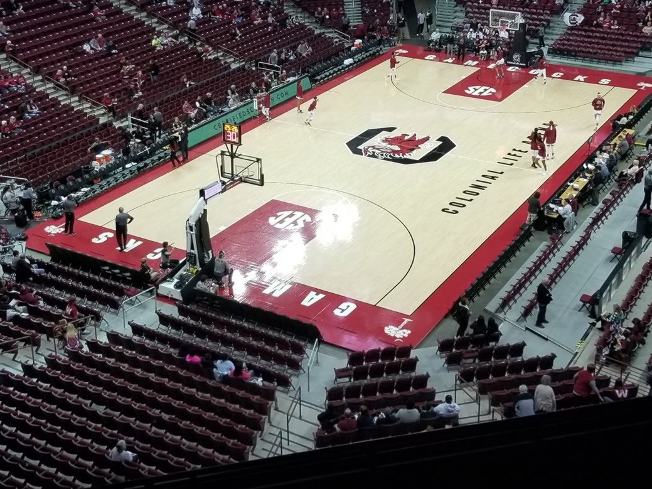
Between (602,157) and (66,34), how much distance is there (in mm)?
18354

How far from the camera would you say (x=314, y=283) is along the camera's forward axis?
62.4ft

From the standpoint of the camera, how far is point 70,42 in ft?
97.9

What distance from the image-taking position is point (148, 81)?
29515 millimetres

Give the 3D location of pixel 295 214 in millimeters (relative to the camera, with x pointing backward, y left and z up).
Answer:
(-22138, 749, 762)

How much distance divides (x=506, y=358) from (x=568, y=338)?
1.84 metres

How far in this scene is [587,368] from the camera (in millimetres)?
13959

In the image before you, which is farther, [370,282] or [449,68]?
[449,68]

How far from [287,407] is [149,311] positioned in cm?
464

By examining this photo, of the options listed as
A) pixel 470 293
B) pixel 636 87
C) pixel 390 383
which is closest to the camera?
pixel 390 383

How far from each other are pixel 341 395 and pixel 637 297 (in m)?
6.30

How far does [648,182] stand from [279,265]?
845 cm

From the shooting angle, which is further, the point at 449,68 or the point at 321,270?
the point at 449,68

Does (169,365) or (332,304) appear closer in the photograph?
(169,365)

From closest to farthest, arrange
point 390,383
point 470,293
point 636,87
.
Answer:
1. point 390,383
2. point 470,293
3. point 636,87

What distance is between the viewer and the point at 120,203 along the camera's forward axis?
2323 cm

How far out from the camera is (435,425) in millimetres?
12525

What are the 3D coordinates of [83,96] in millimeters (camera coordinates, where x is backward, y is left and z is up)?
(-27793, 7660, 4678)

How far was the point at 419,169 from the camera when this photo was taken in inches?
975

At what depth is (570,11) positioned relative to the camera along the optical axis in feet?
121

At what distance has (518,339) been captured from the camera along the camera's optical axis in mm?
16794

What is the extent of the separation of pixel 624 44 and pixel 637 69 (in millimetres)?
1690

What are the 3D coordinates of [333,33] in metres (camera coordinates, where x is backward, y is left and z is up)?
(-36.40, -0.31, 8.80)
